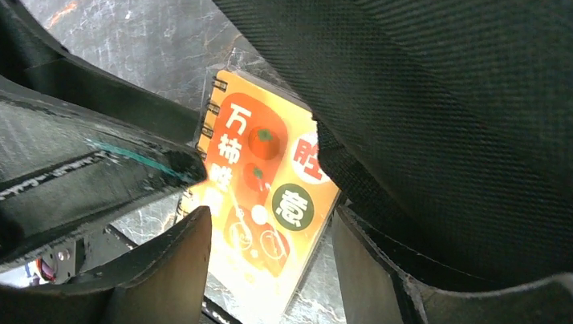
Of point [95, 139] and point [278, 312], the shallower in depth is point [95, 139].
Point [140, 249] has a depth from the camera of 9.4 centimetres.
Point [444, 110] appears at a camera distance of 7.3 centimetres.
